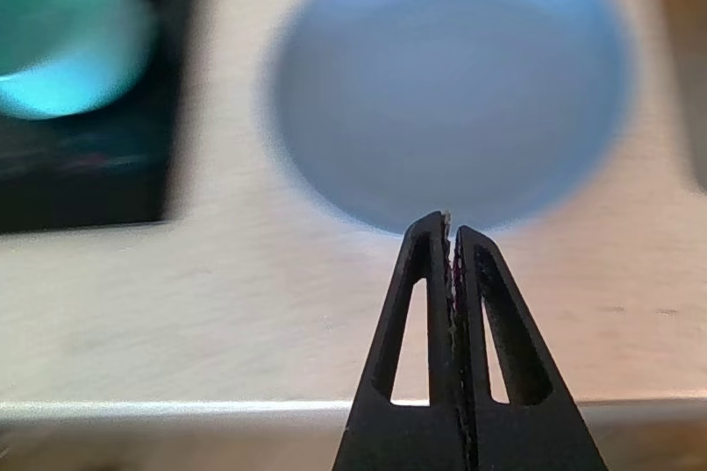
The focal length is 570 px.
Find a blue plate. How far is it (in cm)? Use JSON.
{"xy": [453, 75], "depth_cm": 32.3}
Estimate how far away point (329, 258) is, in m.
0.297
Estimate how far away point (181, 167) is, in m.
0.324
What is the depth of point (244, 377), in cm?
28.4
